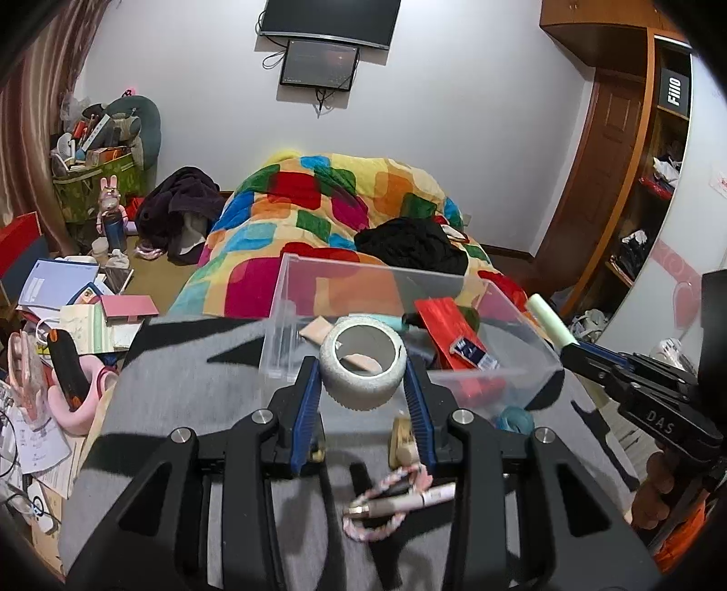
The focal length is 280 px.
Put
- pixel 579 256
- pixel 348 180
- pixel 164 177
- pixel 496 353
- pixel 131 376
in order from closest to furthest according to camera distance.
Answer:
pixel 131 376 → pixel 496 353 → pixel 348 180 → pixel 164 177 → pixel 579 256

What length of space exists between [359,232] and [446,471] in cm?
73.1

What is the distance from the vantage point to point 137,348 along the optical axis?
0.695 ft

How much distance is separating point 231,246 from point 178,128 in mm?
1333

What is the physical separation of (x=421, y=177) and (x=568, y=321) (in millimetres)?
1204

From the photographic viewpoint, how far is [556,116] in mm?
1481

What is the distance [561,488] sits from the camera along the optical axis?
4.6 centimetres

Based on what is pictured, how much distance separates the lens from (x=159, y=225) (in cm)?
69.6

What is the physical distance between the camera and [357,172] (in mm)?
845

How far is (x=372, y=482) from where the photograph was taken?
0.549ft

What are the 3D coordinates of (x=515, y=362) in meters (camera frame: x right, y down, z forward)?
(0.168, 0.076, 0.272)

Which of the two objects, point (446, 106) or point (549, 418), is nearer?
point (549, 418)

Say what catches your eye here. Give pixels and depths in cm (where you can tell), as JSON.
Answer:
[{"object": "red packet", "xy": [448, 328], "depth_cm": 28.4}, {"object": "white tape roll", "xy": [362, 368]}, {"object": "pen-like stick", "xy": [400, 500], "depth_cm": 14.4}, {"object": "patchwork quilt", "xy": [318, 205], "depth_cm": 75.6}, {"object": "grey cloth", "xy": [182, 387], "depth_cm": 19.1}, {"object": "clear plastic box", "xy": [291, 314]}]

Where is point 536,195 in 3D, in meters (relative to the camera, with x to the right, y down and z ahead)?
(1.455, -0.832, 1.933)

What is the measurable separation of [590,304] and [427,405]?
5.833ft

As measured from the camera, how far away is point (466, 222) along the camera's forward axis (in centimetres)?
202.6

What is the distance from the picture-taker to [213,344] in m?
0.243

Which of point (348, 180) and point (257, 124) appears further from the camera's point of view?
point (257, 124)
